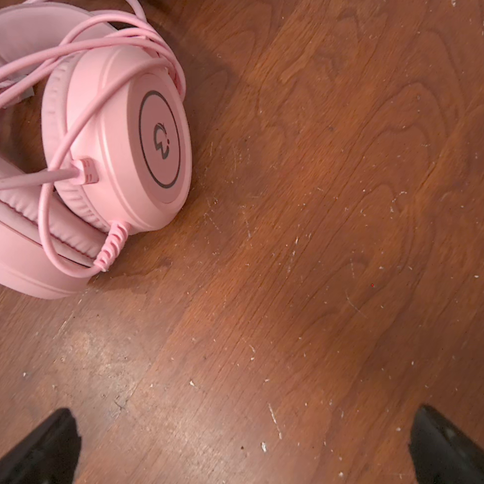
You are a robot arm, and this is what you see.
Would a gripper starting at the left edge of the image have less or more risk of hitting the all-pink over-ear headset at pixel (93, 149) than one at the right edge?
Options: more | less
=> more
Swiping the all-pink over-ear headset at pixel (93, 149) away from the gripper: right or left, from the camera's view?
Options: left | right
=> left
